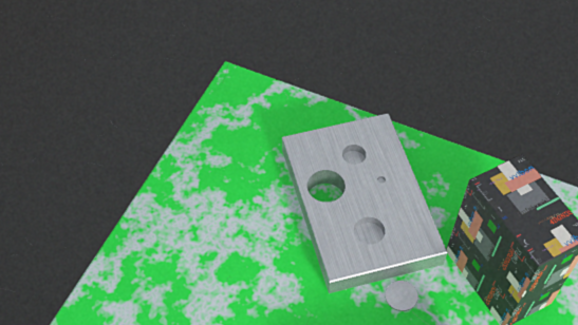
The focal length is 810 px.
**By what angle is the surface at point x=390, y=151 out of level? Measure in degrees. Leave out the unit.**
0

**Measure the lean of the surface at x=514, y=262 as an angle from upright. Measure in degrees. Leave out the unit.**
0

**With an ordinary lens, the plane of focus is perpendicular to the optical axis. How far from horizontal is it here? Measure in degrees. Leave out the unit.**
34

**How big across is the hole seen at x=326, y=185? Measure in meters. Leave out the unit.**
0.031

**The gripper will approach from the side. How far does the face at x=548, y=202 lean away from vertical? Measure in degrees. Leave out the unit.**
90

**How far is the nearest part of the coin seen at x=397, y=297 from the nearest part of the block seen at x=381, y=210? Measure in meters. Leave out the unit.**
0.004

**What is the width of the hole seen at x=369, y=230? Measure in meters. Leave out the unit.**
0.024

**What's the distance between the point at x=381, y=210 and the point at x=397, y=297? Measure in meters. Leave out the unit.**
0.069

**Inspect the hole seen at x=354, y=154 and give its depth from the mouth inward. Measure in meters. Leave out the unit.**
0.009

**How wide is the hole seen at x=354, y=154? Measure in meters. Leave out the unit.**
0.020

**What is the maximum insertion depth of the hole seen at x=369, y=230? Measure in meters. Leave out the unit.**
0.009

